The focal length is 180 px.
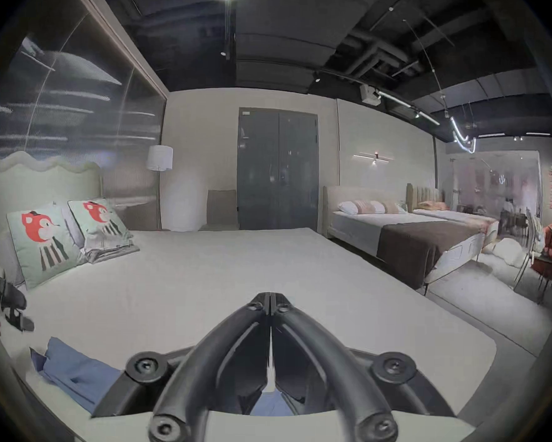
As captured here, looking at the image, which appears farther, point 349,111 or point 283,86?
point 349,111

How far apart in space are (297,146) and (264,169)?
71.8 centimetres

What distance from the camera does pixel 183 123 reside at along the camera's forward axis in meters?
2.492

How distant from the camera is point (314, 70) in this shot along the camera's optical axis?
2009 millimetres

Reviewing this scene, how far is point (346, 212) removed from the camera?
8.900ft

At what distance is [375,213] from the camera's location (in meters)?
2.686

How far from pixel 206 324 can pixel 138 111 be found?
8.988ft

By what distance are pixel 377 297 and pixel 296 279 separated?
28.8cm

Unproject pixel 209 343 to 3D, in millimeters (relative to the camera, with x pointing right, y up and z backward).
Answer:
(-28, -51, -59)

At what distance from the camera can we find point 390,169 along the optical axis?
3313mm

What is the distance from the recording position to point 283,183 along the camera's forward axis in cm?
300.1

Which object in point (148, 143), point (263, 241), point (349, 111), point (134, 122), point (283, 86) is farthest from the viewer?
point (349, 111)

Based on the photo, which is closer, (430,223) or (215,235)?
(215,235)

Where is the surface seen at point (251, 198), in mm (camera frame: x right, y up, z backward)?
(-405, 384, -2936)

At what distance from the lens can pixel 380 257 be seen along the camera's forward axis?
168.3cm

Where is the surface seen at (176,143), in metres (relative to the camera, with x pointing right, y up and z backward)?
(-1.697, 1.318, -2.522)

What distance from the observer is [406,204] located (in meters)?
3.509

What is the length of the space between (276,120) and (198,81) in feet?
5.589

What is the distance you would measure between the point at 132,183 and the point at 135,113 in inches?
37.56

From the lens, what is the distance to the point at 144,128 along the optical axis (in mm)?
1882

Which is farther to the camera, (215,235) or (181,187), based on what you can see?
(181,187)

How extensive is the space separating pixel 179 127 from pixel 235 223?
205.2 cm

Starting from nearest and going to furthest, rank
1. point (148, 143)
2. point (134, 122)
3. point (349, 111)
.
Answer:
point (134, 122)
point (148, 143)
point (349, 111)
